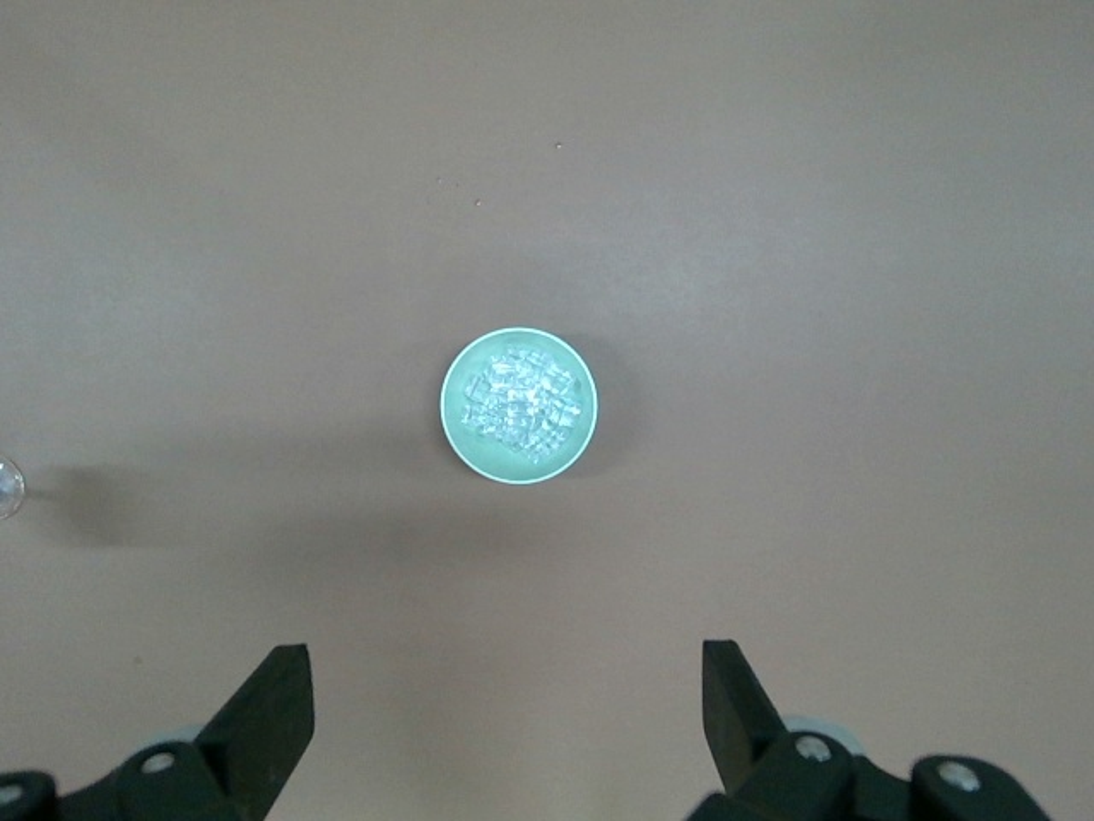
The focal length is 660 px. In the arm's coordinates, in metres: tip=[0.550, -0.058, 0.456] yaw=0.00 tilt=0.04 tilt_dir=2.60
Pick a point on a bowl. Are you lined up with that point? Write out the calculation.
Bowl: at (518, 404)
Going straight down, the gripper lands at: (553, 434)
Offset right in the image ~ -0.031 m
Offset up in the image ~ 0.028 m
Image right, in the arm's axes = (cos(yaw), sin(yaw)) = (cos(0.00), sin(0.00)) = (1.000, 0.000)
Image up, in the arm's axes = (-sin(yaw), cos(yaw)) = (0.000, 1.000)
Move = offset right * image right + offset up * image up = -0.031 * (1.000, 0.000) + 0.028 * (0.000, 1.000) = (-0.031, 0.028) m
New position = tip + move = (0.550, -0.058) + (-0.031, 0.028) = (0.519, -0.030) m
Length of the move = sqrt((-0.031)**2 + 0.028**2) = 0.042 m
Lined up (within 0.02 m)? 0.042 >= 0.02, so no
